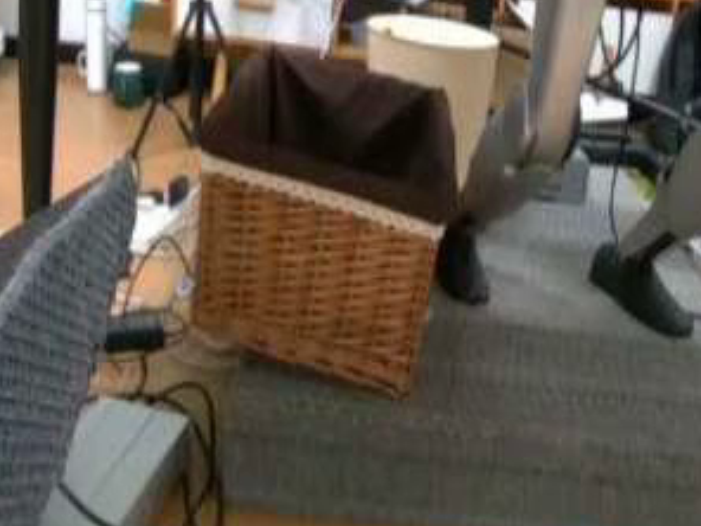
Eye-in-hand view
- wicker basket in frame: True.
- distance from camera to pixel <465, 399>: 101 cm.
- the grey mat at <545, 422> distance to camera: 98 cm.
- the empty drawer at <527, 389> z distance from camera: Can't see any empty drawer.
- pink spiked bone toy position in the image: Pink spiked bone toy not found.
